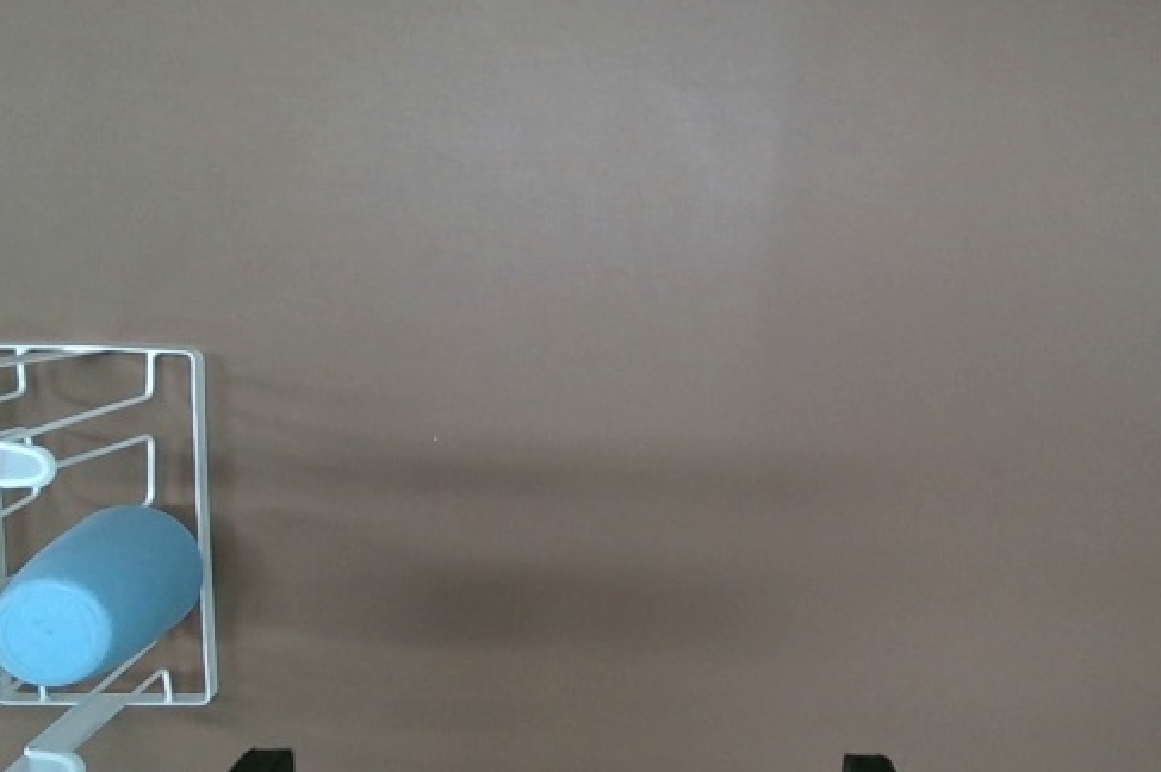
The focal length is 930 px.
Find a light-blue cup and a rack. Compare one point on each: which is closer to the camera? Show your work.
Light-blue cup: at (118, 577), depth ≈ 47.3 cm
Rack: at (65, 432), depth ≈ 56.9 cm
Comparison: 47.3 < 56.9
Answer: light-blue cup
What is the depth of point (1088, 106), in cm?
56.1
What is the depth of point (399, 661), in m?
0.602
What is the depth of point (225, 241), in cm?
55.5
